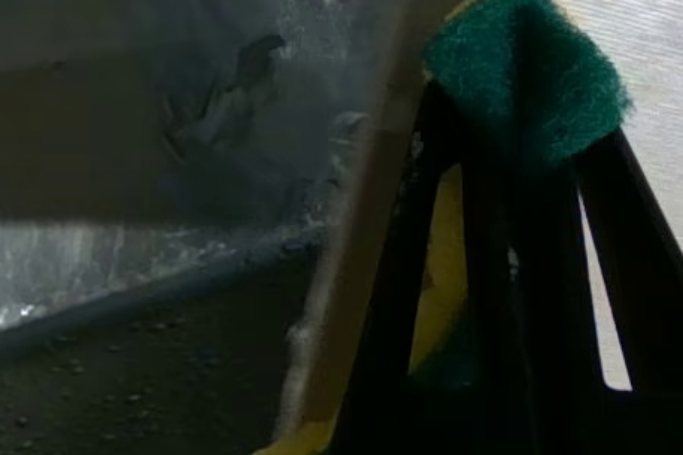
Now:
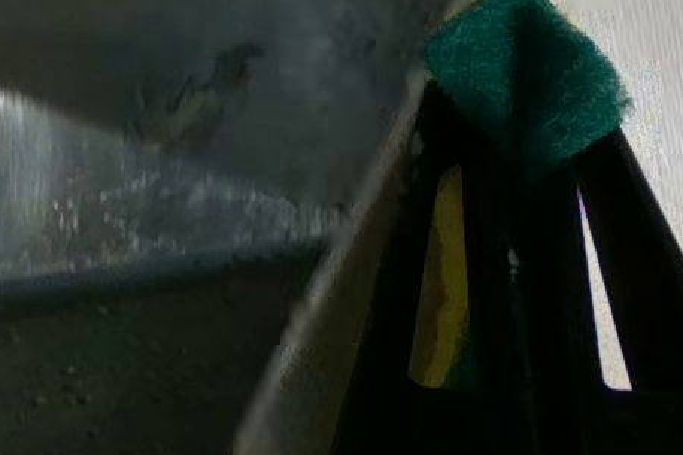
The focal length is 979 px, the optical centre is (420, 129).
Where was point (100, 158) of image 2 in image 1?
[136, 175]
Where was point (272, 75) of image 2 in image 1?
[296, 63]
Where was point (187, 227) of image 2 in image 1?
[233, 228]
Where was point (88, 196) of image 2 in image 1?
[130, 214]
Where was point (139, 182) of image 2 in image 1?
[179, 192]
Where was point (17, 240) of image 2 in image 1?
[67, 269]
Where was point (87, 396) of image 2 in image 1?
[152, 423]
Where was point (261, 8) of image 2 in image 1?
out of view
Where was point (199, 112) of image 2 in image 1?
[228, 113]
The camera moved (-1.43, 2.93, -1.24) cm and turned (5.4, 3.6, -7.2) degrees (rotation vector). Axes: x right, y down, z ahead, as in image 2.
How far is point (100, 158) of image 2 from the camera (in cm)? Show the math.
Match in image 1: (136, 175)
Lens distortion: small
With the camera's turn undone = (136, 175) rotated by (-5.4, -3.6, 7.2) degrees = (56, 229)
Shift in y = 229 - 158 = 71 px
Pixels from centre = 229 - 129 = 100 px
Depth = (focal length × move down - pixels from centre × move ahead) / shift = (979 × 2.93 - 100 × (-1.24)) / 71 = (2868.47 - (-124)) / 71 = 2992.47 / 71 = 42.1 cm
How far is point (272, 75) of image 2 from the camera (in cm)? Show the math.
Match in image 1: (296, 63)
Lens distortion: small
With the camera's turn undone = (296, 63) rotated by (-5.4, -3.6, 7.2) degrees = (237, 136)
Shift in y = 136 - 75 = 61 px
Pixels from centre = 136 - 129 = 7 px
Depth = (focal length × move down - pixels from centre × move ahead) / shift = (979 × 2.93 - 7 × (-1.24)) / 61 = (2868.47 - (-8.68)) / 61 = 2877.15 / 61 = 47.2 cm
